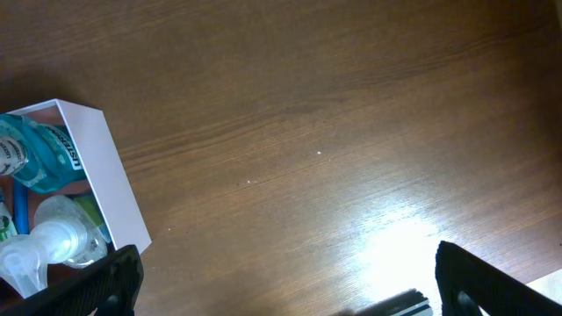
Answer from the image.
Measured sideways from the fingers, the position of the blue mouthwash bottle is 21.0 centimetres to the left.
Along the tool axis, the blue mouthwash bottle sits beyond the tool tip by 15.0 centimetres.
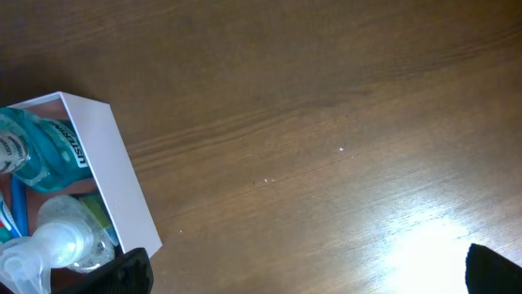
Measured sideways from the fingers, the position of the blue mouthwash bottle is 20.9 centimetres to the left.
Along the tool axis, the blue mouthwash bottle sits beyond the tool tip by 14.9 centimetres.
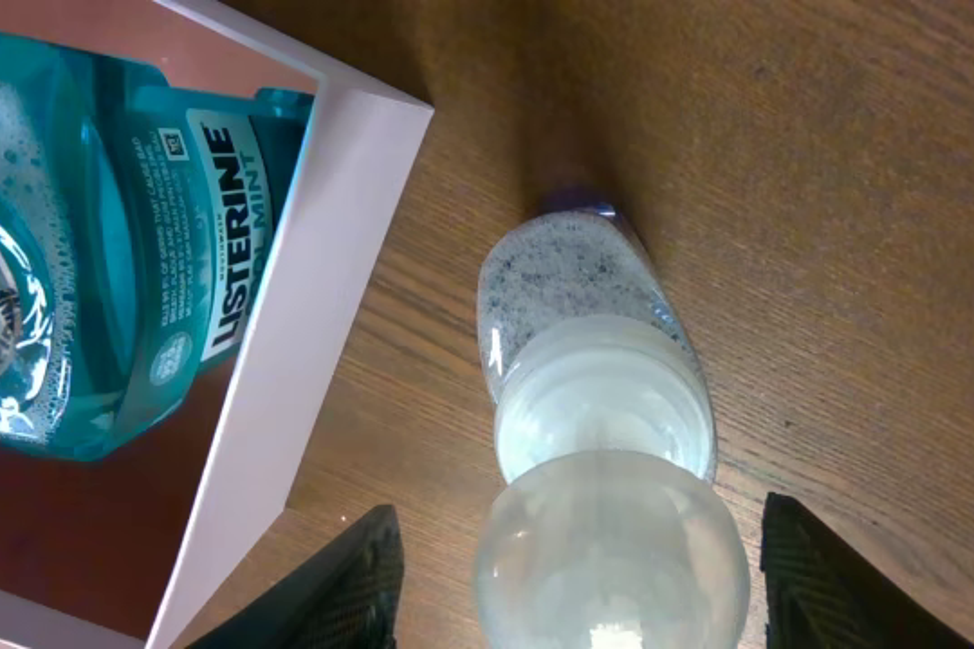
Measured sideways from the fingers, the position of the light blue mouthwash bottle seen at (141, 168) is 7.4 centimetres to the left.
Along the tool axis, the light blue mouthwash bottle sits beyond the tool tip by 3.2 centimetres.
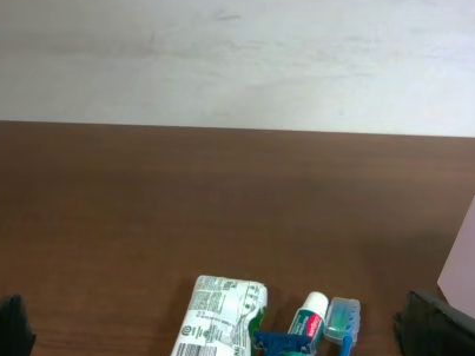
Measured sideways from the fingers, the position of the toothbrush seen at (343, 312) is 9.6 centimetres to the right.
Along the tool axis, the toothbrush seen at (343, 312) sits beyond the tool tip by 14.3 centimetres.
